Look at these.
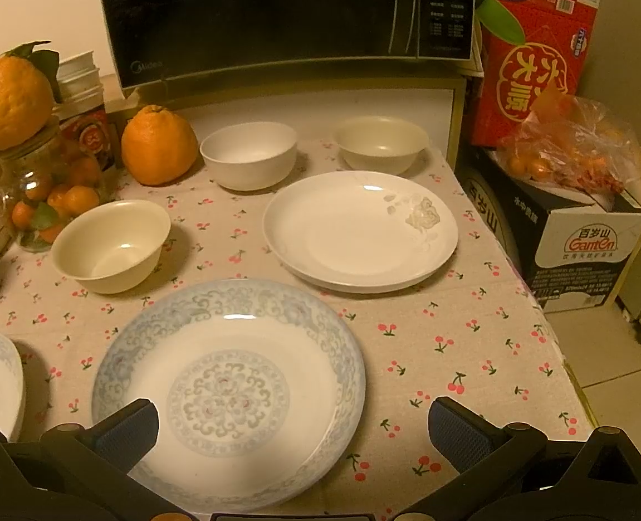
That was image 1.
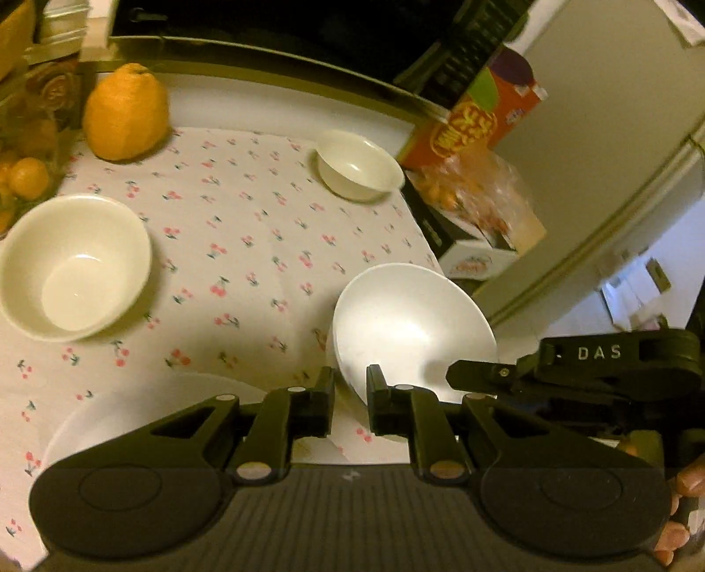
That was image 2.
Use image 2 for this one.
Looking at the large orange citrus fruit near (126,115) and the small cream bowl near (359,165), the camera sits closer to the large orange citrus fruit.
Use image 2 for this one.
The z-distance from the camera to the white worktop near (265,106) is 344 mm.
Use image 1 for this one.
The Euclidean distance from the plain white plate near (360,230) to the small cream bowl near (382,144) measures 165 mm.
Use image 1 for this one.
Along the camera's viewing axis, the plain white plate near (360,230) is 383 mm out.
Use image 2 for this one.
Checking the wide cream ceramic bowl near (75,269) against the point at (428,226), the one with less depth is the wide cream ceramic bowl near (75,269).
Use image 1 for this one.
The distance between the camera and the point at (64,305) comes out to 317 mm.
